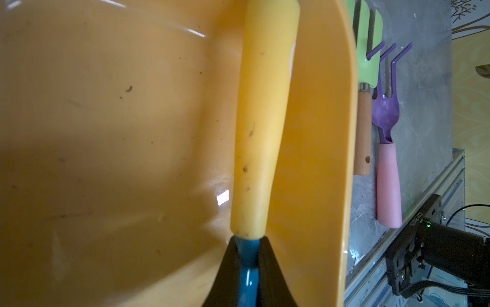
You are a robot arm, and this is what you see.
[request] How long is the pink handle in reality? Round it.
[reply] 0.10 m
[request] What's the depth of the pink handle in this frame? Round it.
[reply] 0.22 m
